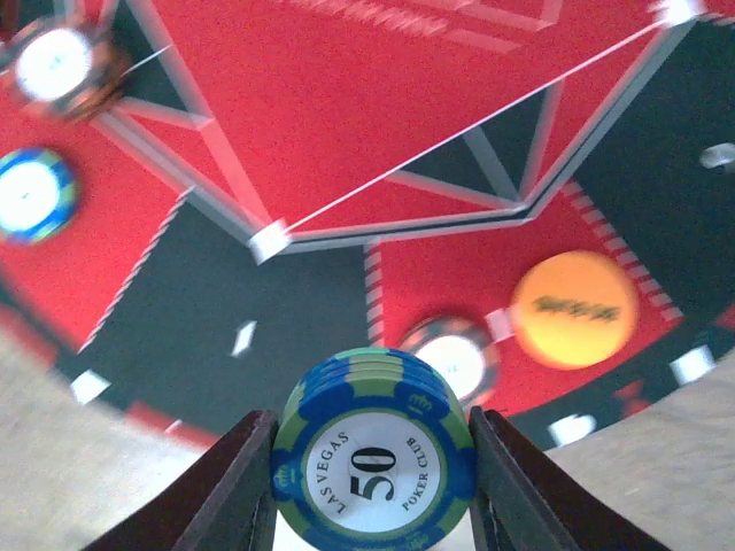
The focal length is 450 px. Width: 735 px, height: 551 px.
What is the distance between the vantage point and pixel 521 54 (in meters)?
0.195

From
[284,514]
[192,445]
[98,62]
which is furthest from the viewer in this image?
[192,445]

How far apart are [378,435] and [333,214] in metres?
0.133

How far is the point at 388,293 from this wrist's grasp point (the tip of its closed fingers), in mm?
107

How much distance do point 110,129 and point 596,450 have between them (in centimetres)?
26.3

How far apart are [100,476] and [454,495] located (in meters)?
0.205

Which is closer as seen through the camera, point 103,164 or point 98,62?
point 98,62

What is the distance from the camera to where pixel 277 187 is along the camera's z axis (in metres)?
0.201

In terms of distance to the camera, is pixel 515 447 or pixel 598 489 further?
pixel 598 489

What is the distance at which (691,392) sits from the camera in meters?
0.193

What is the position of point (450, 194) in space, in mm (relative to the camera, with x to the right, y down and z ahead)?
(37, -36, 197)

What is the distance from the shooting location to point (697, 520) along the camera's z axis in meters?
0.193

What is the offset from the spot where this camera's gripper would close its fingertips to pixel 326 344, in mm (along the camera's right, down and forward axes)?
(-19, -4, 104)

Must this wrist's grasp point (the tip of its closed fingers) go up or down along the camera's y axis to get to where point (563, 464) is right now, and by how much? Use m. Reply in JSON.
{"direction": "down", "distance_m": 0.049}

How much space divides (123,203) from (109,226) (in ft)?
0.041

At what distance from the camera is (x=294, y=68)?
0.657 ft

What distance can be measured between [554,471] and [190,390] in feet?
0.583

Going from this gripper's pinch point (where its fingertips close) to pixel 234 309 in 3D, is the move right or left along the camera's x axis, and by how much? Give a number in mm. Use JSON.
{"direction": "left", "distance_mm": 60}

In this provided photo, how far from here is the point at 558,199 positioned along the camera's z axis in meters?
0.194

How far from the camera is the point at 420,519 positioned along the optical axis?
82 mm

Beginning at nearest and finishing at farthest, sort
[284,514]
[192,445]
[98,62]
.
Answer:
[284,514]
[98,62]
[192,445]

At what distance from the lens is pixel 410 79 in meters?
0.198

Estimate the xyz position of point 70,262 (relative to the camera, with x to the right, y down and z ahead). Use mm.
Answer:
(-137, -6, 206)

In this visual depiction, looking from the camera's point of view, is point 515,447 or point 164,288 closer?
point 515,447

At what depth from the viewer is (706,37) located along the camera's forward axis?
0.627 feet

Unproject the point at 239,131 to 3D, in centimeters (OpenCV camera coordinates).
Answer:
(-5.7, -6.5, 20.2)

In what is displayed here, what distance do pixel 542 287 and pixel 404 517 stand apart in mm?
136
